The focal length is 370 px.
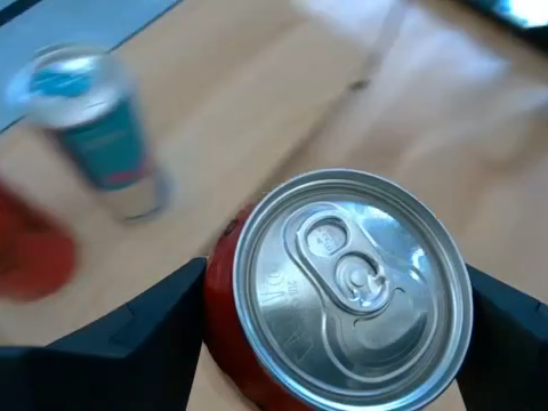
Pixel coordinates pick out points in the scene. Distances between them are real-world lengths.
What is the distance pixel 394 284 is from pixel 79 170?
0.659ft

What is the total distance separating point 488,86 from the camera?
445 millimetres

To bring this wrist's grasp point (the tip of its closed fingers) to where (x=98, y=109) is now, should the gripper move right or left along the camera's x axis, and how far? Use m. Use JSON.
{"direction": "left", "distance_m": 0.097}

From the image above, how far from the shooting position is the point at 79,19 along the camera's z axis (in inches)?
57.03

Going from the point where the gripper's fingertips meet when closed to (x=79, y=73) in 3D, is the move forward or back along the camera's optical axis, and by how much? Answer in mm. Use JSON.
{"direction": "forward", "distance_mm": 76}

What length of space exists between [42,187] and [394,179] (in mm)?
324

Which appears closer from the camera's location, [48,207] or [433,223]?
[433,223]

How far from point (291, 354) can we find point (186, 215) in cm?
24.3

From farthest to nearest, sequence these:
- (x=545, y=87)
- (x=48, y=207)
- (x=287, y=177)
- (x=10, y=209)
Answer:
(x=545, y=87), (x=287, y=177), (x=48, y=207), (x=10, y=209)

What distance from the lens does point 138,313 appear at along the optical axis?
70 millimetres

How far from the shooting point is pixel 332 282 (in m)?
0.08

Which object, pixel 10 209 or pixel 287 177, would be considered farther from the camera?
pixel 287 177

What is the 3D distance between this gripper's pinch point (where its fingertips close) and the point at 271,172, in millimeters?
221

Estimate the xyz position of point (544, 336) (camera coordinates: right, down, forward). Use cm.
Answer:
(4.5, 2.2, 6.1)

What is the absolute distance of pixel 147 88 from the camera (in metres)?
0.35

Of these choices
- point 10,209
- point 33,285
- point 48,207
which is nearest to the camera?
point 10,209

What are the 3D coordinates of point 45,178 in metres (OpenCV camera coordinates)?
(-0.188, -0.022, 0.302)

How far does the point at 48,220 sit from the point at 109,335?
0.22m

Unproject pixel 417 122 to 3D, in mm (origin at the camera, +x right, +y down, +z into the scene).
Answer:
(161, -93, 414)

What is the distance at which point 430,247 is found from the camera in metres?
0.08

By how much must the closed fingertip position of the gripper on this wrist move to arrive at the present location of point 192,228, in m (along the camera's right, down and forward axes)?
(-0.076, -0.001, 0.188)

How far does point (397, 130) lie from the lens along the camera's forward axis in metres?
0.41

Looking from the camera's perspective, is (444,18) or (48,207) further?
(444,18)

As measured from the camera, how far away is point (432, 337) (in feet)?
0.25

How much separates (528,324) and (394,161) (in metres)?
0.34

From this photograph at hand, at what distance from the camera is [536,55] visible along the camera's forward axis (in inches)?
18.63

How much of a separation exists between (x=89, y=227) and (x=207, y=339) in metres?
0.24
